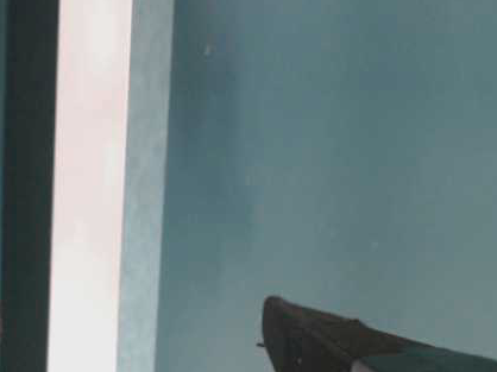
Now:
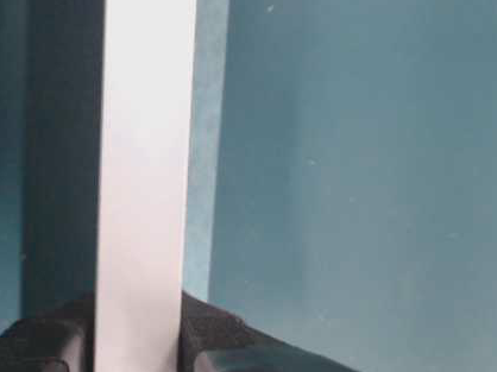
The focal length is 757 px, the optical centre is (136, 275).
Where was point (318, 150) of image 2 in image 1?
[252, 171]
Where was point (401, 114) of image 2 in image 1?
[324, 141]
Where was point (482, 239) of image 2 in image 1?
[398, 250]
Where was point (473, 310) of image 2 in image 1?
[393, 313]
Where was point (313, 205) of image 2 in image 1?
[249, 219]
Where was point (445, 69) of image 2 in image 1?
[361, 102]
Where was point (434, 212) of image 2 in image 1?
[356, 226]
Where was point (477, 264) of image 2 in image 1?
[395, 272]
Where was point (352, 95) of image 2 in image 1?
[281, 124]
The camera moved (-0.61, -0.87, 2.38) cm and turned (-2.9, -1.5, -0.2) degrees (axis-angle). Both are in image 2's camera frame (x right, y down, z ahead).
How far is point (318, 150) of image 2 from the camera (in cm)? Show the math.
Same point in image 1: (252, 171)
Lens distortion: small
With the camera's turn undone = (252, 171) rotated by (2.9, 1.5, 0.2) degrees = (274, 132)
Disparity in x = 274 - 318 = -44 px
Pixels from centre = 274 - 136 = 138 px
Depth = (focal length * move right - pixels from centre * move ahead) / disparity = (757 * (-0.61) - 138 * 2.38) / (-44) = (-461.77 - 328.44) / (-44) = -790.21 / (-44) = 18.0 cm
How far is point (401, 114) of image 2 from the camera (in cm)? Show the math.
Same point in image 1: (324, 141)
Lens distortion: small
With the camera's turn undone = (324, 141) rotated by (2.9, 1.5, 0.2) degrees = (348, 101)
Disparity in x = 348 - 401 = -53 px
Pixels from centre = 348 - 136 = 212 px
Depth = (focal length * move right - pixels from centre * move ahead) / disparity = (757 * (-0.61) - 212 * 2.38) / (-53) = (-461.77 - 504.56) / (-53) = -966.33 / (-53) = 18.2 cm
